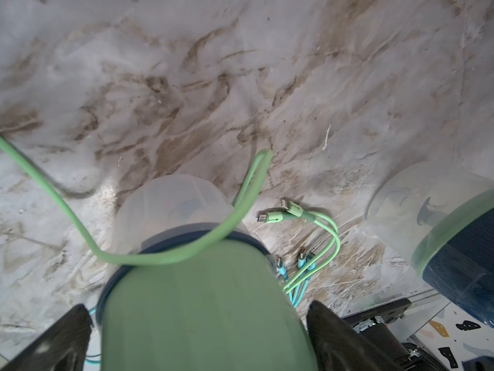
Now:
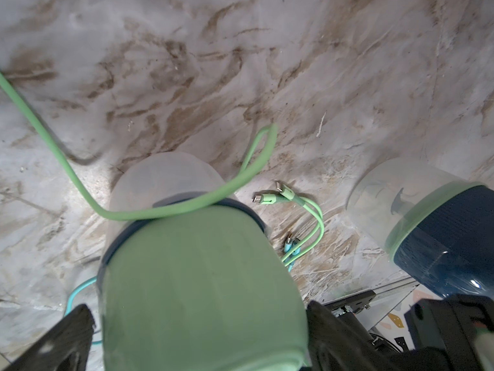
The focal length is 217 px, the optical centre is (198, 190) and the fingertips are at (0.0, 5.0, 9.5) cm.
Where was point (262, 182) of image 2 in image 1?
[266, 201]
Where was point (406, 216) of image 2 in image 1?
[434, 231]
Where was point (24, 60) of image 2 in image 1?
[10, 114]
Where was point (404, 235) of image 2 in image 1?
[433, 252]
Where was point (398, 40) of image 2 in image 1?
[410, 38]
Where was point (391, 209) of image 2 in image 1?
[418, 219]
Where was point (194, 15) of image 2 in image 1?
[172, 48]
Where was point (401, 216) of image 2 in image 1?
[429, 229]
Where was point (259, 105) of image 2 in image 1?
[254, 125]
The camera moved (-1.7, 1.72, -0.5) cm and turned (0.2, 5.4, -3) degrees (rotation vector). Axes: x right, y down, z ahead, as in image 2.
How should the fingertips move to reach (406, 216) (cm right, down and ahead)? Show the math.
Match in image 1: (434, 231)
Lens distortion: small
Without the rotation = (434, 231) rotated by (-0.2, -5.4, 3) degrees = (391, 239)
Disparity in y = 239 − 216 = 23 px
Pixels from centre = 239 − 190 = 49 px
Depth = (focal length × move down − pixels from centre × move ahead) ÷ disparity = (217 × 1.72 − 49 × (-0.5)) ÷ 23 = (373.24 − (-24.5)) ÷ 23 = 397.74 ÷ 23 = 17.3 cm
Right of the camera = (x − centre x) × depth ÷ focal length = (406 − 198) × 17.3 ÷ 217 = 16.6 cm
Down from the camera = (y − centre y) × depth ÷ focal length = (216 − 190) × 17.3 ÷ 217 = 2.1 cm
From the fingertips = (right, down, depth) − fingertips = (16.6, 2.1, 17.3) − (0.0, 5.0, 9.5) = (16.6, -2.9, 7.8) cm
Is that point where the fingertips would close? no
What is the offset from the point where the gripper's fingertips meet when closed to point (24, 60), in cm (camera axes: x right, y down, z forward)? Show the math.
Match in image 1: (10, 114)
Lens distortion: small
Without the rotation = (10, 114) rotated by (-0.2, -5.4, 3) degrees = (-24, 97)
Disparity in x = -24 − 24 = -48 px
Pixels from centre = -24 − 198 = -222 px
Depth = (focal length × move right − pixels from centre × move ahead) ÷ disparity = (217 × (-1.7) − (-222) × (-0.5)) ÷ (-48) = (-368.9 − 111) ÷ (-48) = -479.9 ÷ (-48) = 10.0 cm
Right of the camera ≈ -8.0 cm
Down from the camera ≈ -5.6 cm
From the fingertips = (right, down, depth) − fingertips = (-8.0, -5.6, 10.0) − (0.0, 5.0, 9.5) = (-8.0, -10.6, 0.5) cm
Is that point where the fingertips would close? no
